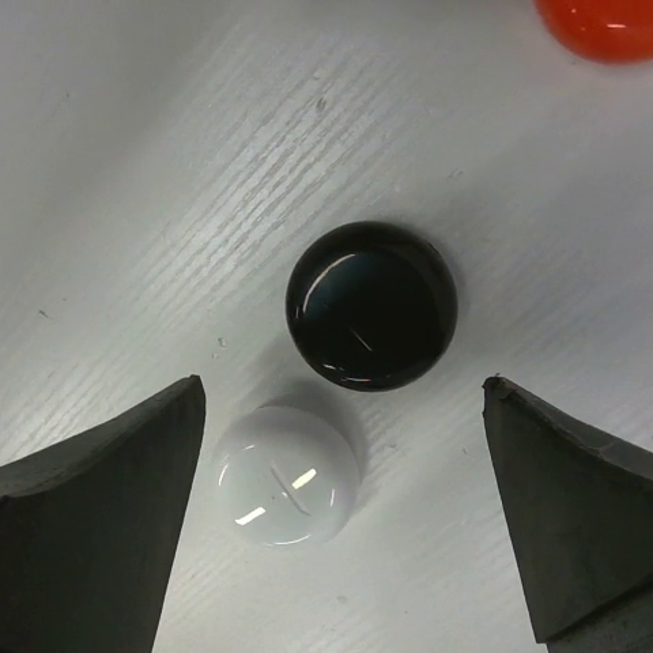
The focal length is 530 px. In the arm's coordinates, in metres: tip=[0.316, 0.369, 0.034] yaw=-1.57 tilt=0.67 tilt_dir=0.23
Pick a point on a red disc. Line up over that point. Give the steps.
Red disc: at (604, 30)
Where the gripper would land: (344, 385)
Offset right in the picture ≈ 0.060 m
Offset up in the picture ≈ 0.089 m
Picture right, in the arm's axes = (cos(yaw), sin(yaw)) = (cos(-1.57), sin(-1.57)) = (0.001, -1.000)
Picture up, in the arm's axes = (-sin(yaw), cos(yaw)) = (1.000, 0.001)
Move = offset right · picture right + offset up · picture up = 0.060 · (0.001, -1.000) + 0.089 · (1.000, 0.001) = (0.089, -0.060) m
Target = tip + move = (0.316, 0.369) + (0.089, -0.060) = (0.405, 0.309) m
Distance to move = √(0.089² + (-0.060)²) = 0.107 m
Lined up to begin with (within 0.02 m)? 0.107 ≥ 0.02, so no
